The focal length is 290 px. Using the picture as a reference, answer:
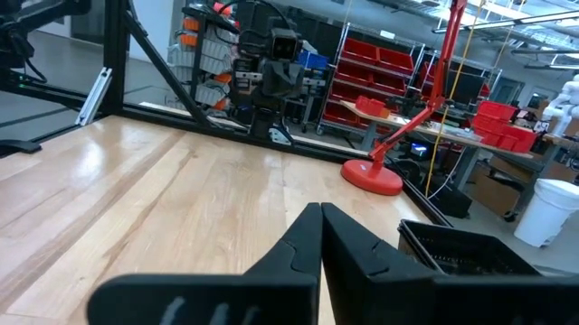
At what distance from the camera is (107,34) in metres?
0.638

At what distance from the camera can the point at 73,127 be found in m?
0.578

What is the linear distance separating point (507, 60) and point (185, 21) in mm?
4880

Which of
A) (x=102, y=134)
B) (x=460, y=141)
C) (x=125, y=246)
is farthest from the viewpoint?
(x=460, y=141)

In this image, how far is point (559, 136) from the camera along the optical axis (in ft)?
9.158

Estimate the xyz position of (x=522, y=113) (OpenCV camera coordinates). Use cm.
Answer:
(235.4, -53.0, 293.9)

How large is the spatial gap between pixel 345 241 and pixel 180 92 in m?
0.713

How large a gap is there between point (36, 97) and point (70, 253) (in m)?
0.609

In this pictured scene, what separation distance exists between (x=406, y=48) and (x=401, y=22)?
1.447ft

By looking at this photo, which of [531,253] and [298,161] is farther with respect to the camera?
[531,253]

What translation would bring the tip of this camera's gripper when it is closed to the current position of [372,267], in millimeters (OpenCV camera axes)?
(6, 3, -49)

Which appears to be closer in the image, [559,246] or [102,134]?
[102,134]

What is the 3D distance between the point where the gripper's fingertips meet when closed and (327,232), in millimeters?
25

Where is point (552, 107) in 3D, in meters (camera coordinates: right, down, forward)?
(2.522, -0.555, 2.789)

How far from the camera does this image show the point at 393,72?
171.49 inches

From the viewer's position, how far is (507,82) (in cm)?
467.9

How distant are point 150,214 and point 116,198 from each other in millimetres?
60

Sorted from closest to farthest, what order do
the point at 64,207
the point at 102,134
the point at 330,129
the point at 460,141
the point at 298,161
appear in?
1. the point at 64,207
2. the point at 102,134
3. the point at 298,161
4. the point at 460,141
5. the point at 330,129

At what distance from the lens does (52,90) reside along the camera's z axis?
0.709 meters

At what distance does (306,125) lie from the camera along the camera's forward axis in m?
4.655

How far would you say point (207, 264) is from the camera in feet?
1.057

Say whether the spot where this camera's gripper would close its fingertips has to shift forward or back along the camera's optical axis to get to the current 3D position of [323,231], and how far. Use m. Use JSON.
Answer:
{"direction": "back", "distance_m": 0.026}

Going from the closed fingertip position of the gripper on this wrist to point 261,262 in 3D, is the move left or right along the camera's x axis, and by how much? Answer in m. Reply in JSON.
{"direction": "left", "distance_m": 0.017}

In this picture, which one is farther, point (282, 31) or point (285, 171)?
point (285, 171)

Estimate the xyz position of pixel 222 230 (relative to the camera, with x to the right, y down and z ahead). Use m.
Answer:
(-0.091, 0.087, 0.385)

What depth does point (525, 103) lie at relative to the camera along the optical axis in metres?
4.598

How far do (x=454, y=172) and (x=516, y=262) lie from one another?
3392 mm
